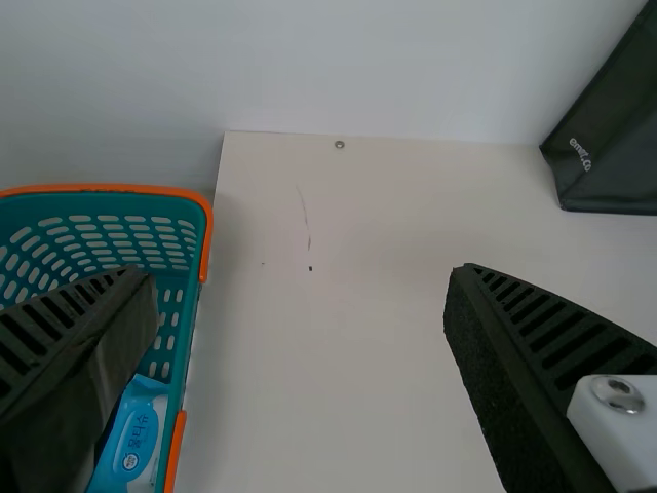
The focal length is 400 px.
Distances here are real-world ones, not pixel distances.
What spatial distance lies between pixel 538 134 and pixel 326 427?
523mm

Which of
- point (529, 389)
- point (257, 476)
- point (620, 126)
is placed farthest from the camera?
point (620, 126)

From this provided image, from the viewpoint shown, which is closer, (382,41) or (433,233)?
(382,41)

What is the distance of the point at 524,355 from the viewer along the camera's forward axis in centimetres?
7.7

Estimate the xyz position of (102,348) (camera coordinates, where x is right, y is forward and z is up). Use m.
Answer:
(-0.047, 0.083, -0.023)

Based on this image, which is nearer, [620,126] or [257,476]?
[257,476]

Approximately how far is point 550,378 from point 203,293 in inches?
17.25

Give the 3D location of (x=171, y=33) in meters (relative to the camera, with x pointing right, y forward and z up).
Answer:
(-0.183, 0.465, 0.242)

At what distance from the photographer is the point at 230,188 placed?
0.544 meters

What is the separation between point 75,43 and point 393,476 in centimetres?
59.8

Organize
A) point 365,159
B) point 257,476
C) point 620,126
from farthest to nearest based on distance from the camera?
point 365,159, point 620,126, point 257,476

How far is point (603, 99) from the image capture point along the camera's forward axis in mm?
495

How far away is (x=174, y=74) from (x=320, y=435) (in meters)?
0.466

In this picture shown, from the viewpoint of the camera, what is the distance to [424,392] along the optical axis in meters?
0.429

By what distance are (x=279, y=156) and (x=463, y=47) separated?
0.912ft

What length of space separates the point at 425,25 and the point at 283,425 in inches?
18.52

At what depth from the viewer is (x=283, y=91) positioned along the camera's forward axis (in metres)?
0.539

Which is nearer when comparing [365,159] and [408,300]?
[408,300]

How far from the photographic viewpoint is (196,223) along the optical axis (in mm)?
488

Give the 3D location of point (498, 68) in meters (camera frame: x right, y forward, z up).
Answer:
(0.220, 0.514, 0.222)

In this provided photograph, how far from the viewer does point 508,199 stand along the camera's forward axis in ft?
1.876

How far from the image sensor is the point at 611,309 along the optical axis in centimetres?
49.6

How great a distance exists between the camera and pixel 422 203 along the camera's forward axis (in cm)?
55.6
